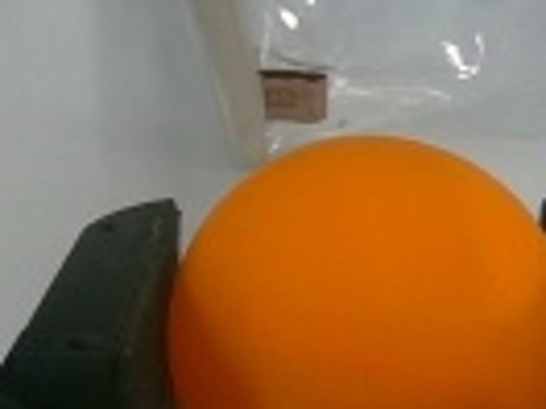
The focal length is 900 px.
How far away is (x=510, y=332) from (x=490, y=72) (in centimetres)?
20.7

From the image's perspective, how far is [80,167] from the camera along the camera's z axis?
0.963ft

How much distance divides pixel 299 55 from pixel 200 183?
2.06 inches

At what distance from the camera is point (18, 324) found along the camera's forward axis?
0.28 metres

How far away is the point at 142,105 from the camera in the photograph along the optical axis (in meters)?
0.30

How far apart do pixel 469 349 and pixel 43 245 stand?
0.22m

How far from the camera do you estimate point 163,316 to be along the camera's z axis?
96 millimetres

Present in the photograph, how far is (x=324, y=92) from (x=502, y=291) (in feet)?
0.50

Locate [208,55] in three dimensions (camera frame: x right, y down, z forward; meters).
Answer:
(-0.015, -0.035, 0.217)

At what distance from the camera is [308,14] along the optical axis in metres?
0.30

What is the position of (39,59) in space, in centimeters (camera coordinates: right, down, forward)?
(-7.7, -4.7, 30.4)

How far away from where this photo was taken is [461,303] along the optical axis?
0.09 m

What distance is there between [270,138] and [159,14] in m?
0.06

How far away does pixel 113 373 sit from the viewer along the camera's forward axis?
0.08 m

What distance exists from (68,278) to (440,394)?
40 millimetres

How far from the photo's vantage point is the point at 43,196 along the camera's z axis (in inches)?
11.54

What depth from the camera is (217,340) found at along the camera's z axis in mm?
93

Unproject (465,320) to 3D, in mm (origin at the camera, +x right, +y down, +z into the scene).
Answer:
(19, 12, 88)
